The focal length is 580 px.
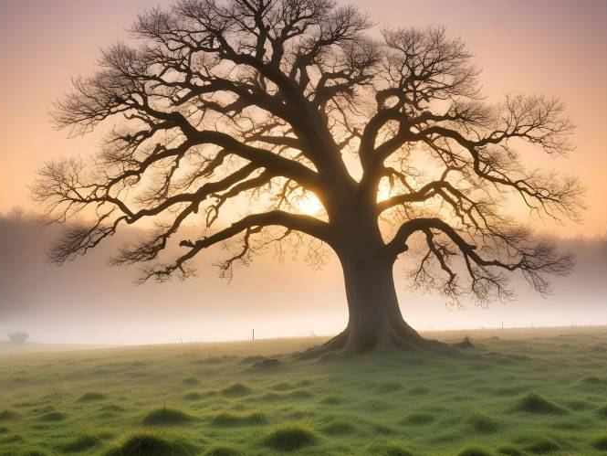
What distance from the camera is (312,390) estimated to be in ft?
55.5

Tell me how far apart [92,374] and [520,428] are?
729 inches

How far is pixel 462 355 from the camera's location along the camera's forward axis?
72.4 feet

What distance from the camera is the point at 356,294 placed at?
24.2 m

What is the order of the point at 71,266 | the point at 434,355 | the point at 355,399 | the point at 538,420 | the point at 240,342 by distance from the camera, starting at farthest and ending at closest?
the point at 71,266, the point at 240,342, the point at 434,355, the point at 355,399, the point at 538,420

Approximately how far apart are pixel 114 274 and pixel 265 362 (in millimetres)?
58821

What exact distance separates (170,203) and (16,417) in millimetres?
10528

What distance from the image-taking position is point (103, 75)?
2207 centimetres

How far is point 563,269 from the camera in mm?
23722

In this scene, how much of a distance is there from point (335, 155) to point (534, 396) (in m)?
14.9

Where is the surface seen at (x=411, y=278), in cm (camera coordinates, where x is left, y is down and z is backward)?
(-534, 249, -2866)

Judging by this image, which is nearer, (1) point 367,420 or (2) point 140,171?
(1) point 367,420

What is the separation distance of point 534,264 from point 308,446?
16.8 m

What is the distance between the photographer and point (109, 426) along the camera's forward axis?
13128 millimetres

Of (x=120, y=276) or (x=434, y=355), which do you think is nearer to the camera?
(x=434, y=355)

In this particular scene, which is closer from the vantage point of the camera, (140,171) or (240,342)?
(140,171)

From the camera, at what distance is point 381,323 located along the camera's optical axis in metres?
23.6

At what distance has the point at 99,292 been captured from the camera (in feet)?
243

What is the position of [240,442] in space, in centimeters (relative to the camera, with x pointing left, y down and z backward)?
(121, 413, -1110)

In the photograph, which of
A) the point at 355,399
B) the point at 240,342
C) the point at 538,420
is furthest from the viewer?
the point at 240,342

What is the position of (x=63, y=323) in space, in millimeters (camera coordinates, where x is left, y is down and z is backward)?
(30115, 12020, -72023)

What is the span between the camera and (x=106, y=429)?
12085mm

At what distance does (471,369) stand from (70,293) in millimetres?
61758
